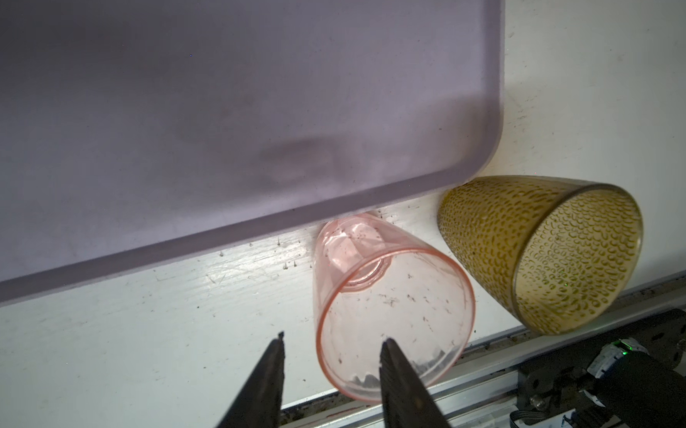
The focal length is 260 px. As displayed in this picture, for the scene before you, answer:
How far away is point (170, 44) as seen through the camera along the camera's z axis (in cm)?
12.3

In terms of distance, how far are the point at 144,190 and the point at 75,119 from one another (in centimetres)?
4.3

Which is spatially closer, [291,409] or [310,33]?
[310,33]

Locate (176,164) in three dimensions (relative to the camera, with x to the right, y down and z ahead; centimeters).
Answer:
(-9.3, -2.6, 13.9)

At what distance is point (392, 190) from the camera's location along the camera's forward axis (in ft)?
0.57

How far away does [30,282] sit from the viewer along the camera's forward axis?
13.7 centimetres

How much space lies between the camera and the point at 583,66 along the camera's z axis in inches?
7.28

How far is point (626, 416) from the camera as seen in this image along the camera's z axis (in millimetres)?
258

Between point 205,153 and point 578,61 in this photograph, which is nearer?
point 205,153

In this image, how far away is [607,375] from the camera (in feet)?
0.89

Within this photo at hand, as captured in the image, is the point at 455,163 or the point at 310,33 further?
the point at 455,163

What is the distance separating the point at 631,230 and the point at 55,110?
0.28 metres

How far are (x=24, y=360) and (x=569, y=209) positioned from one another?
0.34 metres

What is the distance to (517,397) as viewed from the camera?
0.923 ft

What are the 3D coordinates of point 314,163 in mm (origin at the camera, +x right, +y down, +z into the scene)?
(-18, -29, 158)

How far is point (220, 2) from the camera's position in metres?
0.12

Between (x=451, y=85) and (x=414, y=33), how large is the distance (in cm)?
3.8

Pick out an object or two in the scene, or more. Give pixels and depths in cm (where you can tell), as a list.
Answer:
- smooth pink tumbler (387, 298)
- olive tumbler (543, 258): 17.0 cm
